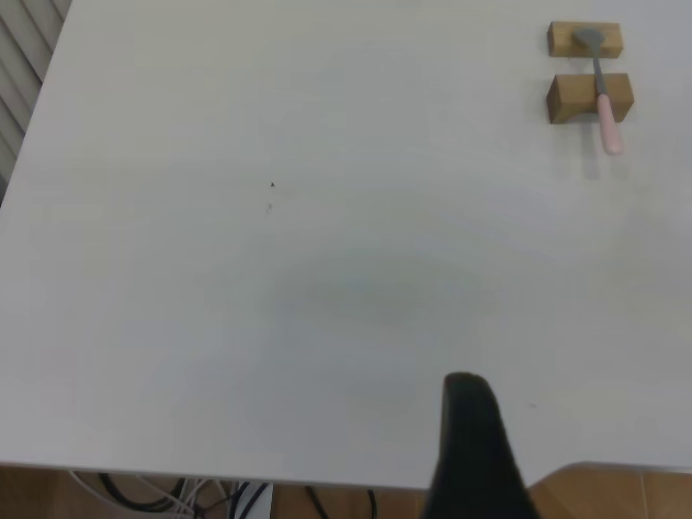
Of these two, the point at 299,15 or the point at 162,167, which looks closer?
the point at 162,167

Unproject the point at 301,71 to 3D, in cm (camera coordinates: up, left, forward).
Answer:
(16.8, 4.0, 60.5)

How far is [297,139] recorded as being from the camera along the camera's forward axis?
571mm

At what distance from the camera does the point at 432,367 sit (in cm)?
47.6

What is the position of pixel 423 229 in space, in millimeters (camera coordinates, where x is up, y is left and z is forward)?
(23, -61, 527)

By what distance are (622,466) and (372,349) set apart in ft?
0.602

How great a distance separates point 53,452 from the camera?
1.506 feet

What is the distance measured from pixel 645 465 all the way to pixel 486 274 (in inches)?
6.58

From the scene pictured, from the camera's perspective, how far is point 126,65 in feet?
2.016

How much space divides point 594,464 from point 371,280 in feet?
0.655

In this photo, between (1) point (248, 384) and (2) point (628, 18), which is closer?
(1) point (248, 384)

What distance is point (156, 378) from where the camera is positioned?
18.87 inches

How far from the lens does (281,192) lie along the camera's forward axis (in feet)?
1.797

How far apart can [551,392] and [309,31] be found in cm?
38.6

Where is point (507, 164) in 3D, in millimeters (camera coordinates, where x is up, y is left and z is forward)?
(79, -132, 553)

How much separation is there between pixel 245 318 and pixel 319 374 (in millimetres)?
71

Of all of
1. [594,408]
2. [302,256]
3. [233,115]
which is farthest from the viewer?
[233,115]

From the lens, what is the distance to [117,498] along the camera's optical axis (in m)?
1.162

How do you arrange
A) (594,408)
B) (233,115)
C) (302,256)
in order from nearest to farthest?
(594,408)
(302,256)
(233,115)

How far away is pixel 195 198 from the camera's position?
54.7 centimetres

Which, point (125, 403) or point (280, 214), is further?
point (280, 214)

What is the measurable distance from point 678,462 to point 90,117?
528 millimetres

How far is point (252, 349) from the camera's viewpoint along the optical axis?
1.596ft
